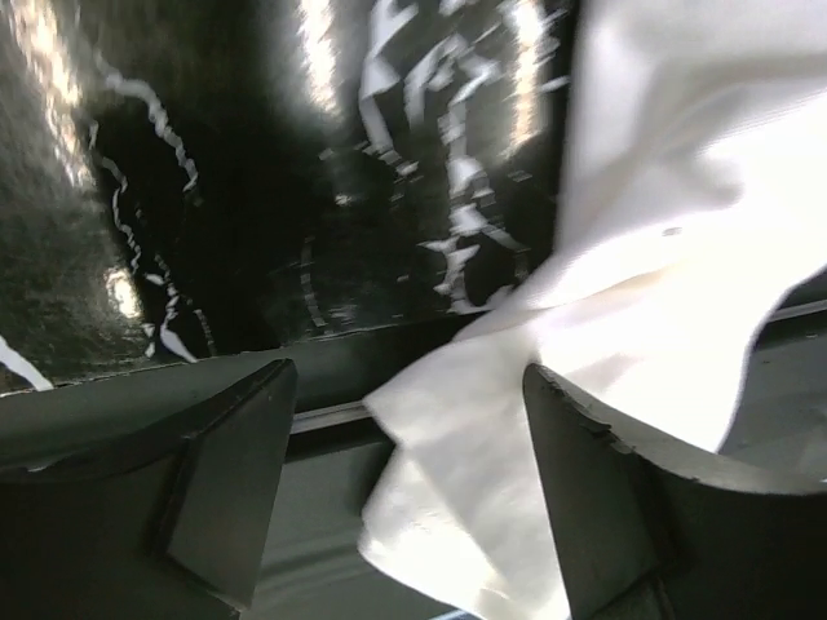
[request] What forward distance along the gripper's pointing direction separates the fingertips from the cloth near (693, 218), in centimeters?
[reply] about 1.3 centimeters
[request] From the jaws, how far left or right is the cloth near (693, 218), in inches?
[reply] right by 2.7 inches
